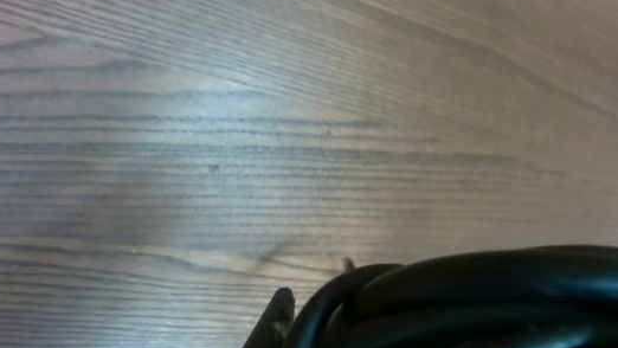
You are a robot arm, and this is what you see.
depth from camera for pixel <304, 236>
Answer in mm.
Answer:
About 303 millimetres.
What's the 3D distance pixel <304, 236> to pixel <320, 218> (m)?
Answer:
About 0.019 metres.
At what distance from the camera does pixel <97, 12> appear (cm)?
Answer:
About 24.1 centimetres.
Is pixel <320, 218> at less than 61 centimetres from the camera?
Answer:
Yes.
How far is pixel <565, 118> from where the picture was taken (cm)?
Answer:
About 42.7 centimetres.
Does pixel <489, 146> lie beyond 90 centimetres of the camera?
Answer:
No.
